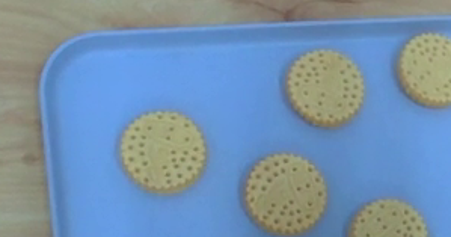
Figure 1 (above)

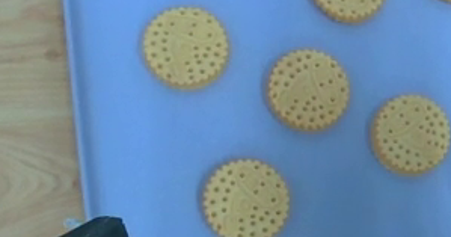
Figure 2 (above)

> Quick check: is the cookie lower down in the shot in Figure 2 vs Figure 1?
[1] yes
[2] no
[2] no
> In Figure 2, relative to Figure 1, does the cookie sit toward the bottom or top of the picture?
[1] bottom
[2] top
[2] top
